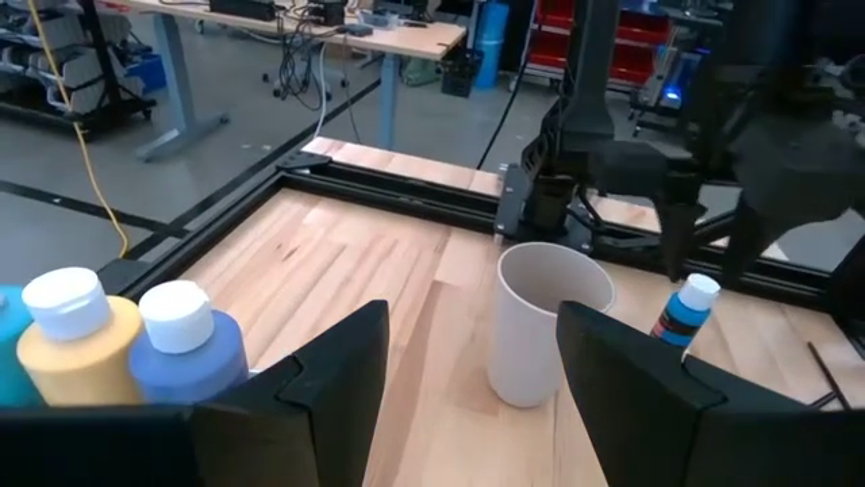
Query: How far do I need to slide sideways to line up with the blue bottle near [189, 344]? No need to be exact.
Result: 5 inches to the left
Query: How much should the hand move up or down, in its own frame, to line up with the yellow bottle near [75, 337]? No need to be exact.
Result: 2 inches down
Query: Give the horizontal offset in the image from the fingertips to the yellow bottle near [75, 337]. No need to be exact.
Result: 7 inches to the left
Query: To aim the TCP right at the blue bottle near [189, 344], is that up or down in the image?
Result: down
Query: Does the cup lie closer than 4 inches to the tips of the claw? Reply YES or NO.
Result: NO
